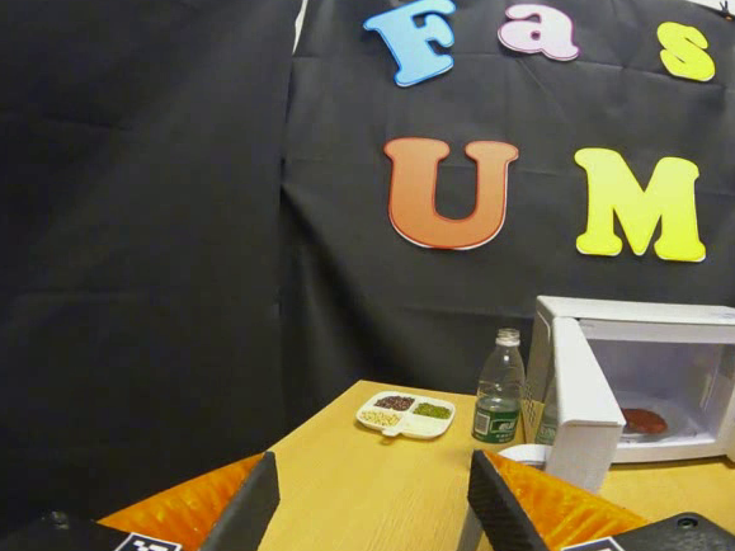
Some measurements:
Prompt: What depth would a depth sensor at the camera report for the spot at pixel <225, 418>? Answer in a sentence.
Response: Looking through the camera, the spot at pixel <225, 418> is about 30.9 inches away.

Prompt: What is the range offset of the spot at pixel <616, 79> behind the spot at pixel <244, 471>? Answer in a sentence.
Response: In this image, the spot at pixel <616, 79> is behind the spot at pixel <244, 471> by roughly 25.7 inches.

Prompt: Let me know the depth of the spot at pixel <595, 31>. Answer in a sentence.
Response: Measured from the camera, the spot at pixel <595, 31> is 30.5 inches away.

Prompt: How far away from the viewer does the spot at pixel <611, 128> sit? Answer in a sentence.
Response: The scene depth at the spot at pixel <611, 128> is 31.0 inches.

